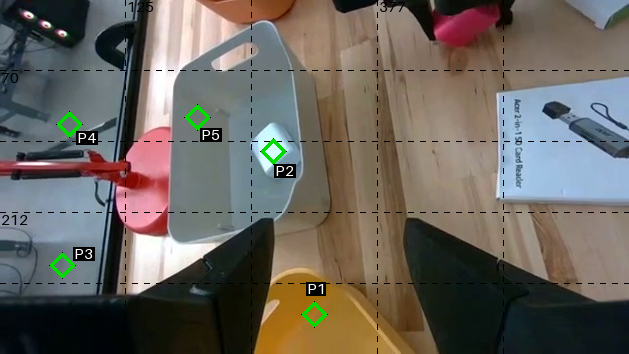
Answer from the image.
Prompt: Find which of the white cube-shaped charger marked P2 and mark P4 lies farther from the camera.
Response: Mark P4.

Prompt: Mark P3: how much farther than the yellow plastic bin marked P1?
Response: About 208 cm.

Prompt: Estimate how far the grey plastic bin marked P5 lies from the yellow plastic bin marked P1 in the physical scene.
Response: About 25 cm.

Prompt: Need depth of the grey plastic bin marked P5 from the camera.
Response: About 36 cm.

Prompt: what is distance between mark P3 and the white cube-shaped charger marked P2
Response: About 284 cm.

